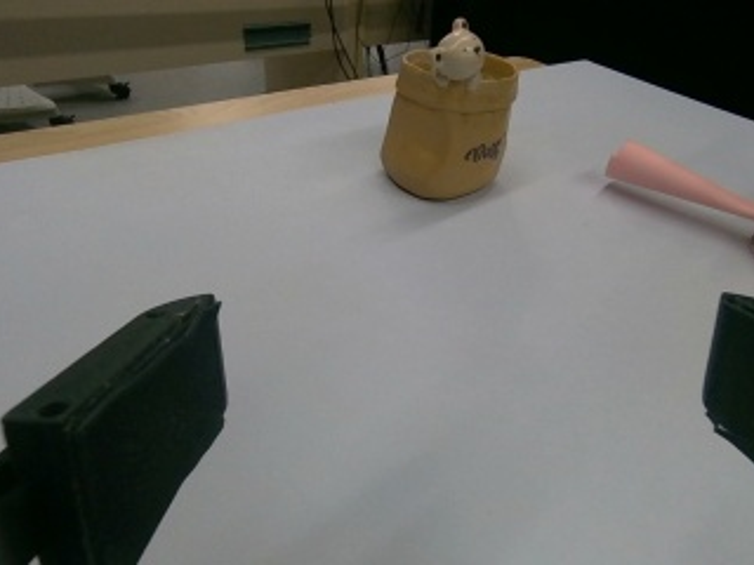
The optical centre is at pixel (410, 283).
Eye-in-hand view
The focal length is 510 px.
Q1. Please provide the camera-relative position of the tan cup as an (x, y, z) triple in metres, using the convention x right, y down, z forward.
A1. [0.021, -0.098, 0.302]

